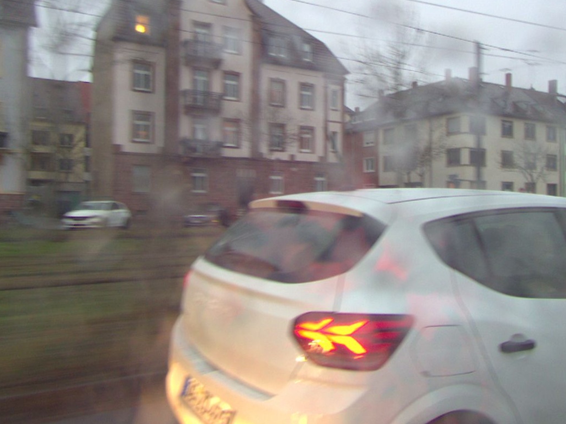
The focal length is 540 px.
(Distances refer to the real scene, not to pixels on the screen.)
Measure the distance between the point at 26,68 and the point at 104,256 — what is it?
26685 mm

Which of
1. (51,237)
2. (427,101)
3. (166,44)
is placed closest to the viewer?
(166,44)

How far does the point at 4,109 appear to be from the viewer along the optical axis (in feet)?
108

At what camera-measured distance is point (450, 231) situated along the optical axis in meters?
2.33

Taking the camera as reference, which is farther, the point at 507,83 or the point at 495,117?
the point at 507,83

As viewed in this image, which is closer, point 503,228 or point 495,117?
point 503,228

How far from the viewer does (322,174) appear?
45276 mm

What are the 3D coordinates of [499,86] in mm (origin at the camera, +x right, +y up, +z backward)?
(25435, 14211, -62790)

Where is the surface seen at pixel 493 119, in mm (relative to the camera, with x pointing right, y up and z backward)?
(21977, 9294, -55787)

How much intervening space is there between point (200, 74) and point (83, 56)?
24800 mm

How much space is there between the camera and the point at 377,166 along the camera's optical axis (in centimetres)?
6448

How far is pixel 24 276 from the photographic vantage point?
28.7 feet

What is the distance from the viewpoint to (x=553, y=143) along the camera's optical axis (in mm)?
61017

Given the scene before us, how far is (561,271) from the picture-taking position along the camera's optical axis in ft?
8.82

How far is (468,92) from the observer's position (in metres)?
25.0

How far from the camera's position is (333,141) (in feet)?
149

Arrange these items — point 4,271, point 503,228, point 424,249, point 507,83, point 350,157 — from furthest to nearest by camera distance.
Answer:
point 350,157 > point 507,83 > point 4,271 > point 503,228 > point 424,249

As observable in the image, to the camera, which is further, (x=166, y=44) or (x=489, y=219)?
(x=166, y=44)

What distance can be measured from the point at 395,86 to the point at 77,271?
15.7 m

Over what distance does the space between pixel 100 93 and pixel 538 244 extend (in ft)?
134

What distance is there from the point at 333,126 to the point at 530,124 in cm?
2695

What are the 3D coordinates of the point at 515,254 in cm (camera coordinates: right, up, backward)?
(102, -18, -237)

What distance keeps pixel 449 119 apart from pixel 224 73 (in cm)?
2644
